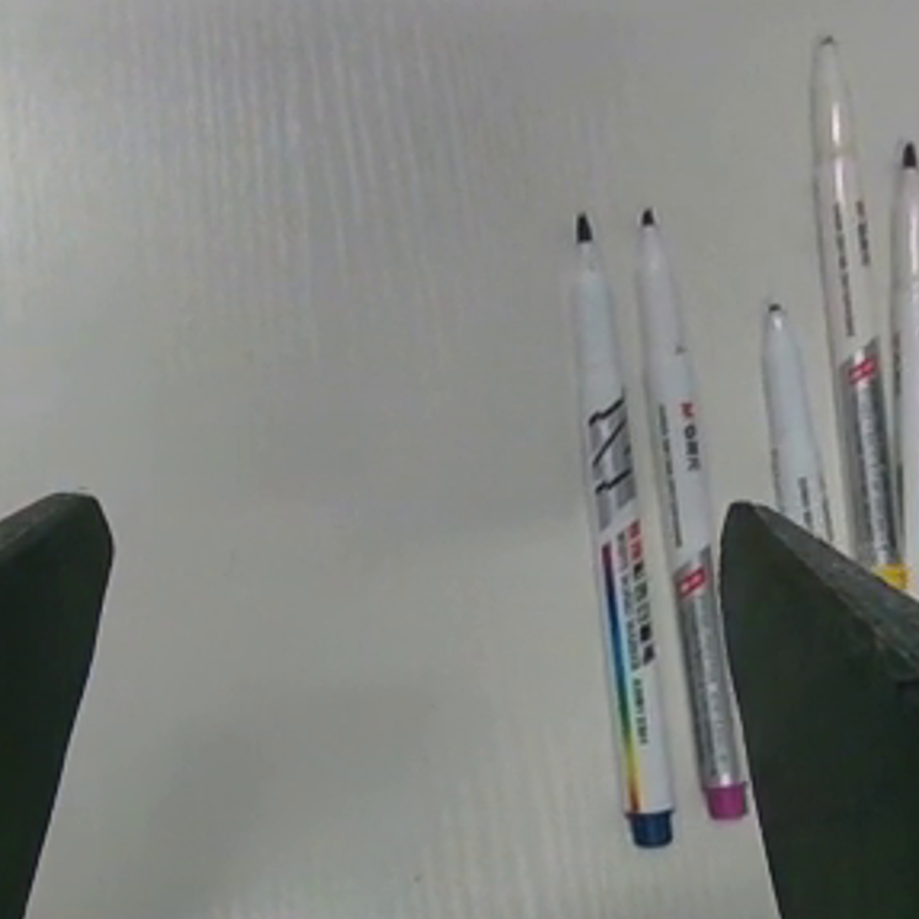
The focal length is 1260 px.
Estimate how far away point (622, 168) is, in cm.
28.0
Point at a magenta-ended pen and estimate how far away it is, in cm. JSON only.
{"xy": [686, 520], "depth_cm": 27.1}
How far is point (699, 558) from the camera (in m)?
0.271
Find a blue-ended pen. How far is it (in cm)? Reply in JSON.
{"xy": [613, 533], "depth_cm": 26.9}
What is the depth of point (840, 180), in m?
0.286
